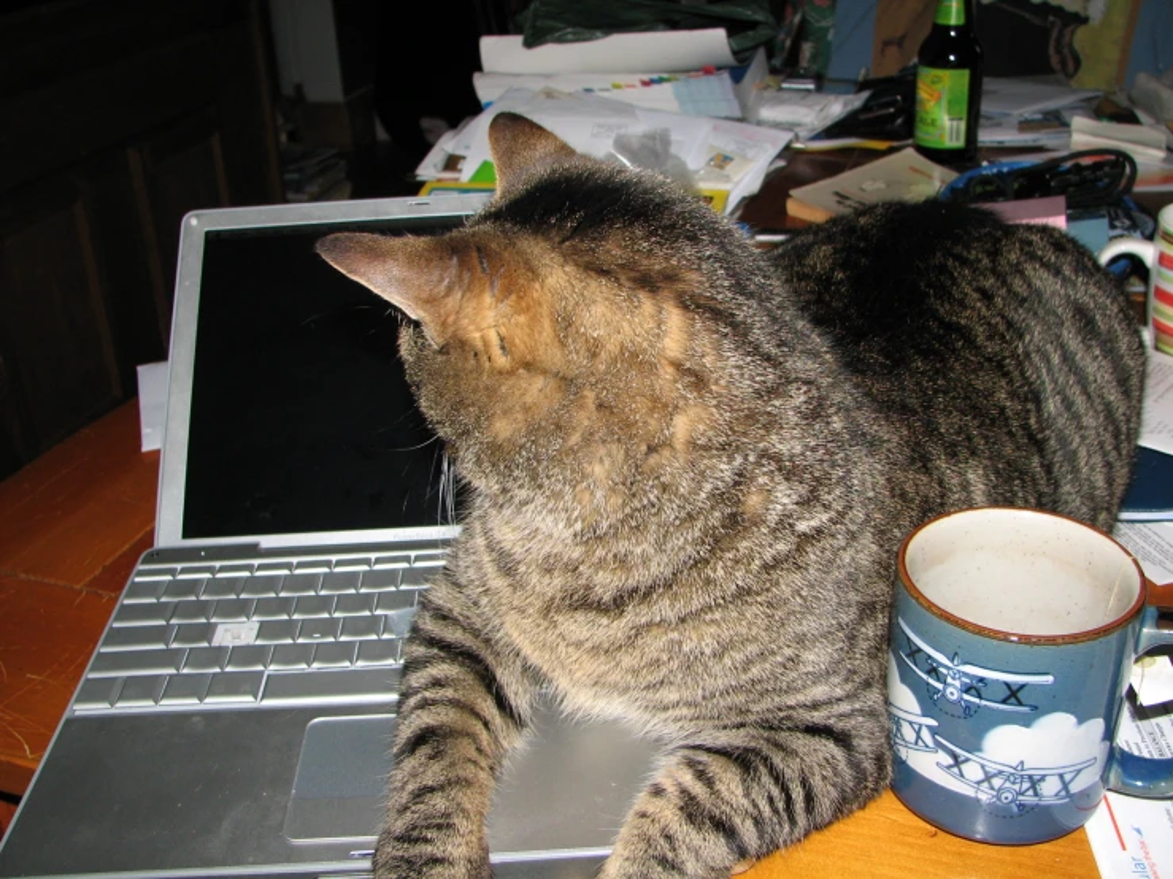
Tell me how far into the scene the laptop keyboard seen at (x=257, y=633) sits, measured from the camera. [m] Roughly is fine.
About 0.74 m.

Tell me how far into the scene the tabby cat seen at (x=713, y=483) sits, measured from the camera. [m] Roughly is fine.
About 0.64 m.

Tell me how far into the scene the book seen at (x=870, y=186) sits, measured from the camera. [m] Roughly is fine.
About 1.14 m.

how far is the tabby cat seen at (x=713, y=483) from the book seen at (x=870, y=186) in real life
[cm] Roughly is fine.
About 56 cm.

